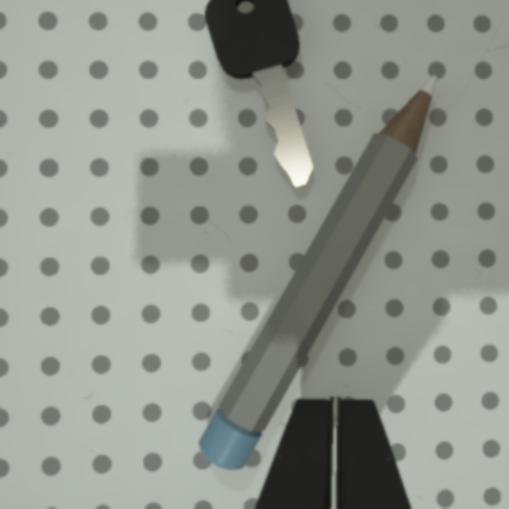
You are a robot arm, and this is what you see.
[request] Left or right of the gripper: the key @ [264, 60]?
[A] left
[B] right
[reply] [A]
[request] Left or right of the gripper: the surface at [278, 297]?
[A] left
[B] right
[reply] [A]
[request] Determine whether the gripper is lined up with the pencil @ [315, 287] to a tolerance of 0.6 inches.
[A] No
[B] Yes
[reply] [A]
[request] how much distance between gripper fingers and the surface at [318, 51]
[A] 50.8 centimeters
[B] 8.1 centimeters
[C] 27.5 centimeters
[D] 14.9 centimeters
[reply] [B]
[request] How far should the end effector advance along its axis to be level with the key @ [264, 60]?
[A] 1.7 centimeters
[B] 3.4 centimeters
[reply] [A]
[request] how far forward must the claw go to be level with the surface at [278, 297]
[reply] 1.0 centimeters
